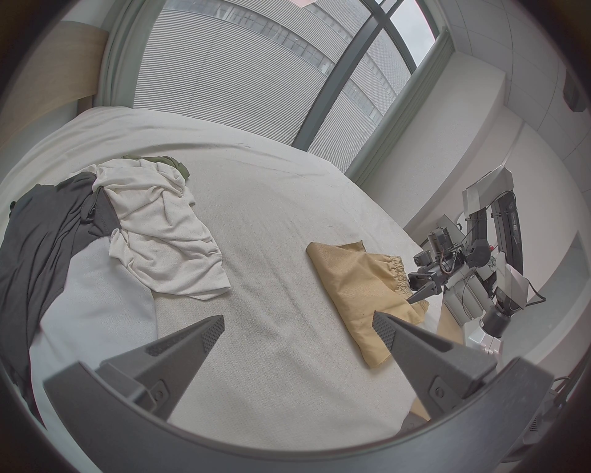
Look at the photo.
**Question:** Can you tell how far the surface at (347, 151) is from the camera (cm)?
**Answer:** 158.6

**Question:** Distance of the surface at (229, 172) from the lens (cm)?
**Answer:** 40.8

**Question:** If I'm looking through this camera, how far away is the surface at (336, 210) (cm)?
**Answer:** 57.6

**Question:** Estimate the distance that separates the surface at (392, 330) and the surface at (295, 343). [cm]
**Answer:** 15.8

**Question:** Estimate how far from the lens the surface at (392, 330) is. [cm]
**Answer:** 6.7

